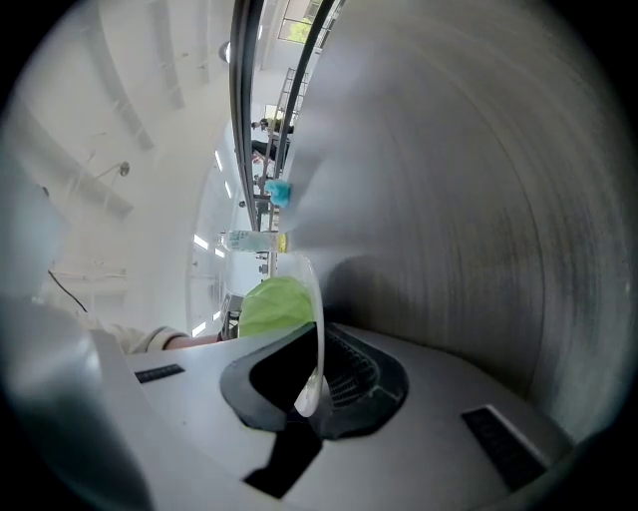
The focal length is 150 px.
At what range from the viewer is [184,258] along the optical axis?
6.761ft

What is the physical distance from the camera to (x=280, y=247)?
404 mm

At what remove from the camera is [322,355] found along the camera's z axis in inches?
3.59

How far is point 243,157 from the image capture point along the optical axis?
602mm

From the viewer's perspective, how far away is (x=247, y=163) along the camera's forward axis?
26.58 inches

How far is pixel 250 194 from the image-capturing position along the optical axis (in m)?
0.944

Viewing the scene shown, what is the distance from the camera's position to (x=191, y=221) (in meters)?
2.170
